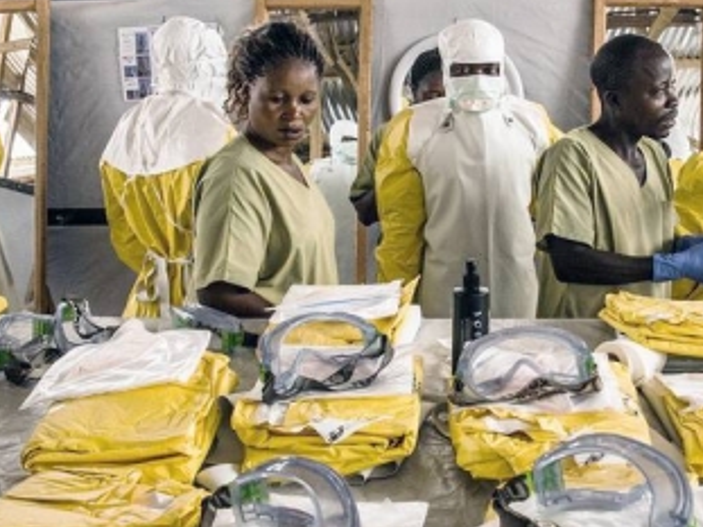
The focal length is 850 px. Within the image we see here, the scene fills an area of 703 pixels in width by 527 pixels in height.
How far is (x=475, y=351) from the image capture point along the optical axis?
1.41 meters

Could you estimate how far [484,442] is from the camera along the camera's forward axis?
123cm

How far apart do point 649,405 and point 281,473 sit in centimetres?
77

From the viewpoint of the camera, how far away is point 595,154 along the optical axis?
231 cm

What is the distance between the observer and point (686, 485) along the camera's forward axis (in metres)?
0.93

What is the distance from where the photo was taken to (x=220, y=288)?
201 cm

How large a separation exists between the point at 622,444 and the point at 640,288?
1.47 meters

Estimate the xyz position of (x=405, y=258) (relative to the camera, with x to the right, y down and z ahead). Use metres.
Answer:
(0.20, -0.02, 3.02)

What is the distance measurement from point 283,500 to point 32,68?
4450 mm

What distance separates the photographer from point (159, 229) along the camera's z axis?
3.02 meters

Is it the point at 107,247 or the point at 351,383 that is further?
the point at 107,247

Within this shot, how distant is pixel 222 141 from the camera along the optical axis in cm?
303

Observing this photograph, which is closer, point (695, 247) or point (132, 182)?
point (695, 247)

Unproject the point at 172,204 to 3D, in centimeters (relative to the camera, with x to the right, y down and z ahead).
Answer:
(-60, -20, 296)

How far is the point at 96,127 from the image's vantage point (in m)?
4.49

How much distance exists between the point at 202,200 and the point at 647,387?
1132mm

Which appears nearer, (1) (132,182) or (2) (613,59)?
(2) (613,59)

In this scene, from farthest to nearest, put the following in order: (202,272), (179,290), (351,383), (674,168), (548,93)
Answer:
(548,93)
(179,290)
(674,168)
(202,272)
(351,383)

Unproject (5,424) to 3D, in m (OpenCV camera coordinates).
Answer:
(-0.62, 0.29, 1.60)

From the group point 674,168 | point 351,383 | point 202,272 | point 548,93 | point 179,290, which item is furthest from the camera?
point 548,93

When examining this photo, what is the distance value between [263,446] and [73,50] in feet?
11.9

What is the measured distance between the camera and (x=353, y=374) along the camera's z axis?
147 cm

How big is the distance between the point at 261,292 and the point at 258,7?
8.18 feet
